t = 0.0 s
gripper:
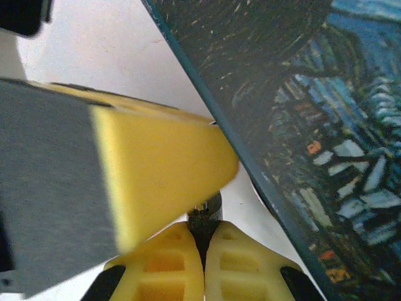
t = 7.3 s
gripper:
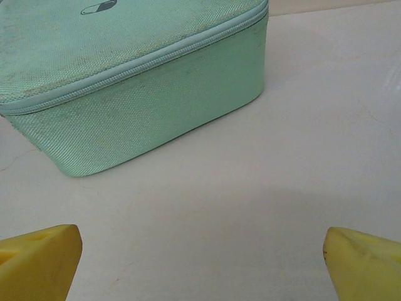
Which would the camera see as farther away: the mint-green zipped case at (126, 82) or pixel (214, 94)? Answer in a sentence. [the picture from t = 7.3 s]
Pixel (214, 94) is deeper.
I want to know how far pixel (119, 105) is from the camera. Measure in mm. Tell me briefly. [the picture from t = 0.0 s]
Depth: 58 mm.
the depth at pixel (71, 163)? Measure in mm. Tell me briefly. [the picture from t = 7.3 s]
About 200 mm.
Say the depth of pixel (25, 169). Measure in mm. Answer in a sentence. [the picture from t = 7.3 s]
The depth is 232 mm.
